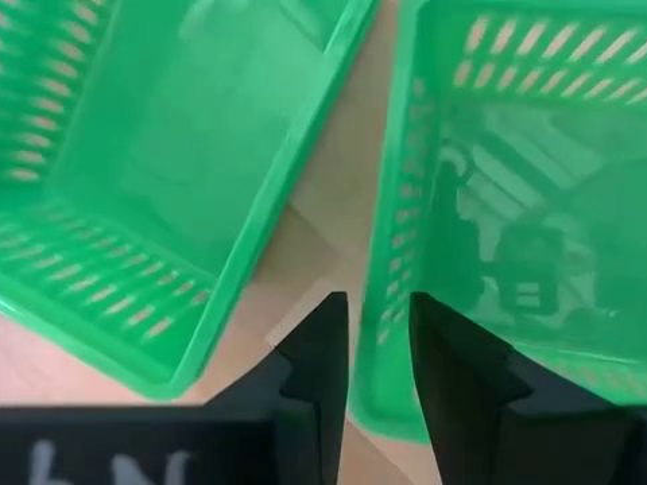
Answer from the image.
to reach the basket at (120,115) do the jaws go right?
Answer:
No
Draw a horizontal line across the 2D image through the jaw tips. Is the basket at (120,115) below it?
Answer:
No
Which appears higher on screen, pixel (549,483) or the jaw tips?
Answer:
The jaw tips
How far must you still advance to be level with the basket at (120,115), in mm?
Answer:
Roughly 85 mm
